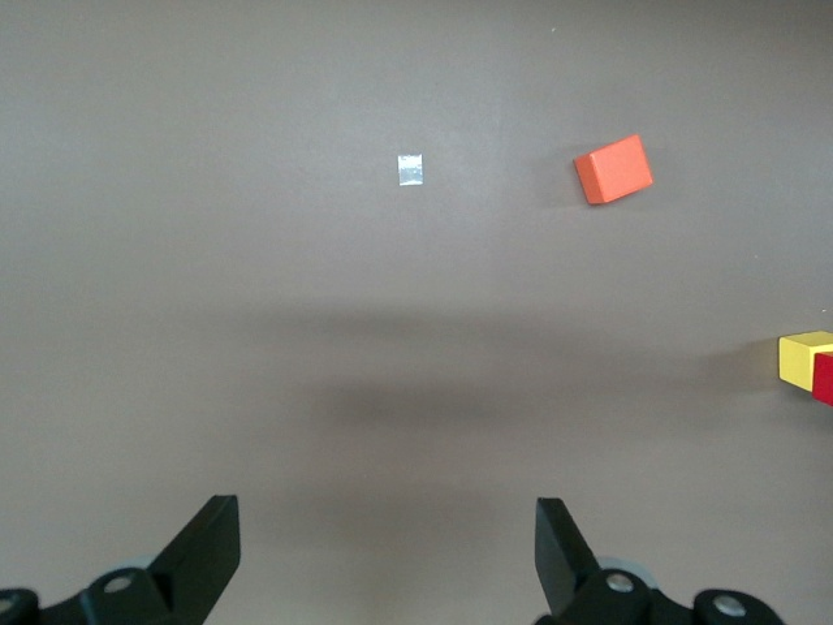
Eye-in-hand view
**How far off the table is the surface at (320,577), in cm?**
It's 0.0 centimetres up.

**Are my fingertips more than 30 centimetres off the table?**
Yes.

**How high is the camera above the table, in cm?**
It's 53.5 centimetres up.

